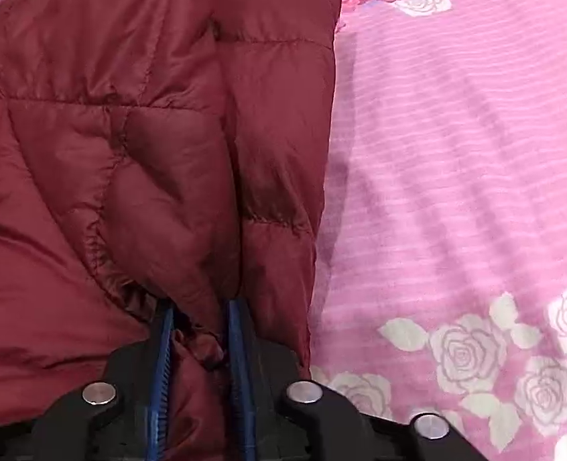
jacket position in the image = 96,137
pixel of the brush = Not in frame.
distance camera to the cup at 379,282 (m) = Not in the image.
